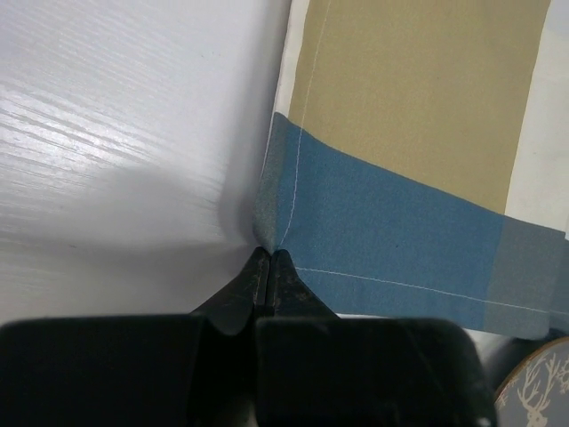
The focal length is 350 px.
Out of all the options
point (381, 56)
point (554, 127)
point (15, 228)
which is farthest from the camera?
point (554, 127)

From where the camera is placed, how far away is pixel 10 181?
0.397ft

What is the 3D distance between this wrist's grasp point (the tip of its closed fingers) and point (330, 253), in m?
0.036

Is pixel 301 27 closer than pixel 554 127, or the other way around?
pixel 301 27

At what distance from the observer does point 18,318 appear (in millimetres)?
125

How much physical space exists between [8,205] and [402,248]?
0.589ft

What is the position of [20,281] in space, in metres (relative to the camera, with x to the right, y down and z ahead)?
(-0.096, 0.023, 0.124)

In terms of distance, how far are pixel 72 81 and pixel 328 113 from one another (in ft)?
0.350

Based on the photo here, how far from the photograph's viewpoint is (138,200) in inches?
5.48

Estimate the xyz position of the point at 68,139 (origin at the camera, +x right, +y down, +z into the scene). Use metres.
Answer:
(-0.081, -0.029, 0.128)

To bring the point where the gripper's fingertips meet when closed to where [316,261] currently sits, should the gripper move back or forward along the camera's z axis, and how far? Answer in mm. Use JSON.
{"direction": "forward", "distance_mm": 19}

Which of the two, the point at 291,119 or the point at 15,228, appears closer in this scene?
the point at 15,228

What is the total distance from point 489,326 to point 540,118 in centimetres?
14.9

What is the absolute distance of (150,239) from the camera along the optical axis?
0.466ft

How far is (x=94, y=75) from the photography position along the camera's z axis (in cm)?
13.0

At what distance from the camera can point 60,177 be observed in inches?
5.01

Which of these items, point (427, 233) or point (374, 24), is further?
point (427, 233)

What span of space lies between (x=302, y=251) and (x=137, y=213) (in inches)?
2.93

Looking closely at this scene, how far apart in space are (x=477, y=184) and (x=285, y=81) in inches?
5.61

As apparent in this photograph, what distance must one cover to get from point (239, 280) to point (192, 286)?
53 millimetres

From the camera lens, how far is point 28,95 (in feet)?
0.399

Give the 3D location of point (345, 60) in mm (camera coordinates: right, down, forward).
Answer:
(28, -77, 169)

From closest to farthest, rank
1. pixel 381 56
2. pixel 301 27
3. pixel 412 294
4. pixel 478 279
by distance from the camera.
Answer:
pixel 301 27 < pixel 381 56 < pixel 412 294 < pixel 478 279

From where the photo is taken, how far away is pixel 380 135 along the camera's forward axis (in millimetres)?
181

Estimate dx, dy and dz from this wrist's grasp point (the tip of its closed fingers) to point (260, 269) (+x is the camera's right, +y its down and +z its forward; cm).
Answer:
(-0.3, 0.1, -3.2)

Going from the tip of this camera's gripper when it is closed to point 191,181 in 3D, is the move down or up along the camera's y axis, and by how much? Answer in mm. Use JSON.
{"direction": "up", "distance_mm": 32}

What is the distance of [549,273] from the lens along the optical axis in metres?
0.257
